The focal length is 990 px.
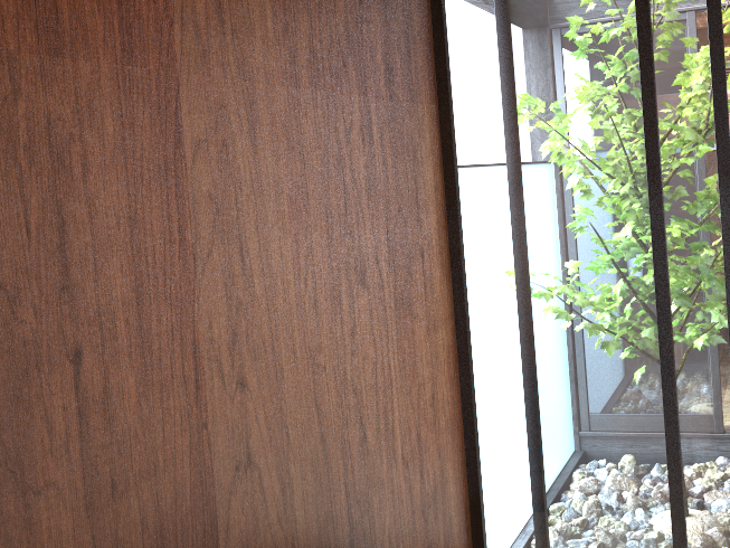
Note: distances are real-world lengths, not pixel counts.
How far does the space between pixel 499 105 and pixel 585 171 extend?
388 mm

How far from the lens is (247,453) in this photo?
2.24 metres

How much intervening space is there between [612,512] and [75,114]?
250 cm

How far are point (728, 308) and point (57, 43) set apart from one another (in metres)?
2.42

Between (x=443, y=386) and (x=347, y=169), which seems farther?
(x=443, y=386)

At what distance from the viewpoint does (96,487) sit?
5.79 ft

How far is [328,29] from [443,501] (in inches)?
65.4

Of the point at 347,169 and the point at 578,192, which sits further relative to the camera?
the point at 578,192

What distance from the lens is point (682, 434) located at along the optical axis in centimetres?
342

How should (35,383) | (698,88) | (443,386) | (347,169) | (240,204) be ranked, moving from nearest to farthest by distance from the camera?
(35,383) → (240,204) → (347,169) → (698,88) → (443,386)

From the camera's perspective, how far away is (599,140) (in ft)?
11.0

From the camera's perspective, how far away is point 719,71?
3215 mm

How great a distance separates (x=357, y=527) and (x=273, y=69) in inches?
49.6

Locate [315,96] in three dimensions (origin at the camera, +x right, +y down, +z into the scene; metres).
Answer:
(-0.13, -0.47, 2.63)

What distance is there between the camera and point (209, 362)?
6.92 ft

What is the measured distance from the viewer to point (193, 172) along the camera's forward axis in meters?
2.08

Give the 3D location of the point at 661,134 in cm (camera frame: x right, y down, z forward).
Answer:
(101, -48, 333)

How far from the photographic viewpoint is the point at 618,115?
3.33 m

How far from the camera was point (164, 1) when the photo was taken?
6.55 feet

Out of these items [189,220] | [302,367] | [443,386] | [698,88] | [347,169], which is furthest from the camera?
[443,386]

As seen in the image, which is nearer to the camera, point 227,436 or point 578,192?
point 227,436

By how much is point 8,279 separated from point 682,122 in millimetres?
2425

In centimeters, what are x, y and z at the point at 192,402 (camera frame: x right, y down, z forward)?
(-35, 26, 205)
